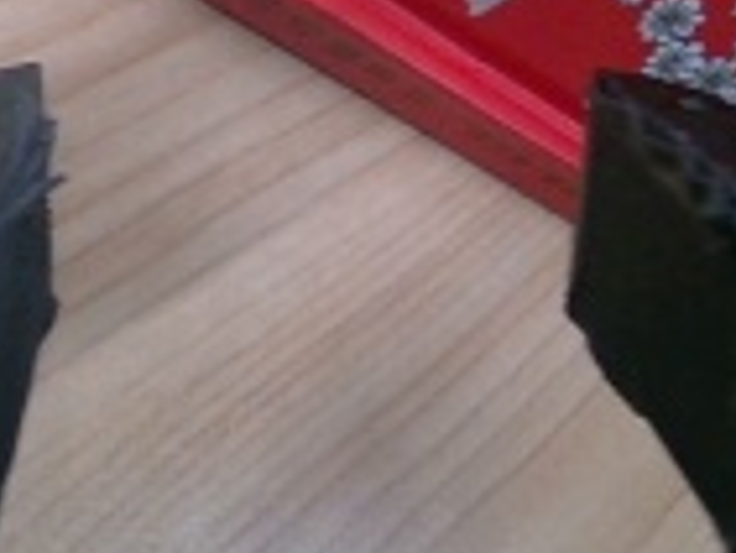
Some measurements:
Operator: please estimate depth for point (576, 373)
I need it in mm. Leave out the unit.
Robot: 158
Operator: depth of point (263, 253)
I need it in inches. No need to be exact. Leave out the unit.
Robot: 5
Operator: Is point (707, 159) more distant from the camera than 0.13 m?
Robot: no
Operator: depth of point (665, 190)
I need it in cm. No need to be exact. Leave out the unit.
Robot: 8
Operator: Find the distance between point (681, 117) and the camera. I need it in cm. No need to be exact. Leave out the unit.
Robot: 9
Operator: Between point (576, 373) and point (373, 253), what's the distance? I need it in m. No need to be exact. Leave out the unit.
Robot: 0.04
